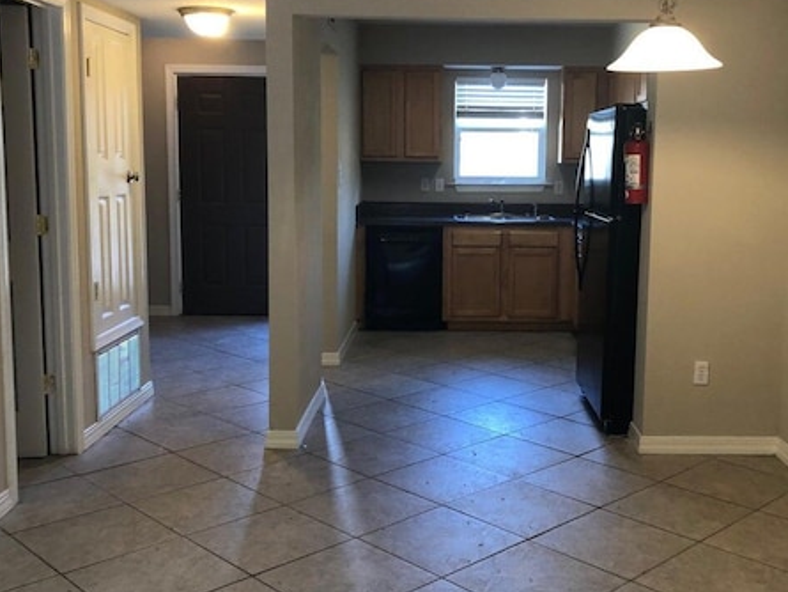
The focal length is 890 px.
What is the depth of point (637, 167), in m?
4.20
